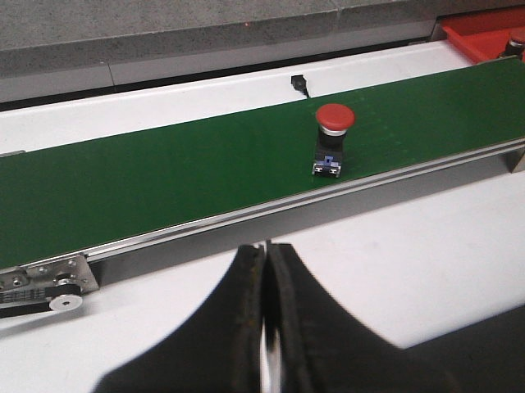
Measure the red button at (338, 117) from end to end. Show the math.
Physical span ≈ 3.8 cm
Edge pixels: (316, 117), (354, 117)
Span in pixels = 354 - 316 = 38 px
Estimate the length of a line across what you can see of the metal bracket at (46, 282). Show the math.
Physical span ≈ 4.4 cm
Edge pixels: (42, 261), (51, 308)
Span in pixels = √((51 - 42)² + (308 - 261)²) = 48 px
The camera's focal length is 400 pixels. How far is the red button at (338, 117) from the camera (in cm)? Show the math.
Depth = focal length × physical span / span in pixels = 400 × 3.8 / 38 = 40.0 cm
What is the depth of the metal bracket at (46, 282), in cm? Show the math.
Depth = focal length × physical span / span in pixels = 400 × 4.4 / 48 = 36.7 cm
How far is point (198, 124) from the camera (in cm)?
48.9
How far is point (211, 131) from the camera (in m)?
0.482
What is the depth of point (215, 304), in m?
0.084
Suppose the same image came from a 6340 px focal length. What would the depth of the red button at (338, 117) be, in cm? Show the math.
Depth = focal length × physical span / span in pixels = 6340 × 3.8 / 38 = 634.0 cm
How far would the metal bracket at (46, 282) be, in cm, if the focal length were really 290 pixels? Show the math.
Depth = focal length × physical span / span in pixels = 290 × 4.4 / 48 = 26.6 cm
